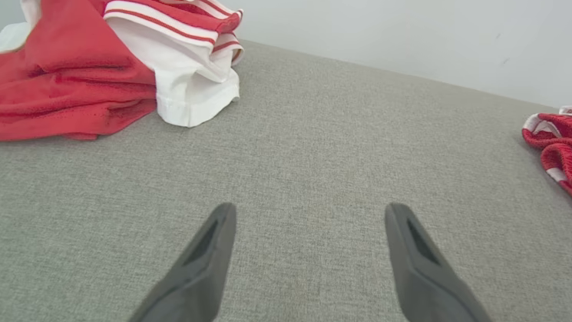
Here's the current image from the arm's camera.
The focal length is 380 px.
point (81, 270) or point (44, 151) nearer camera ... point (81, 270)
point (240, 297) depth estimate ... 0.19m
camera-to-point (190, 225) distance ... 0.21m
farther one between point (3, 4) and point (322, 104) ... point (3, 4)
range to point (76, 242) ... 0.20m
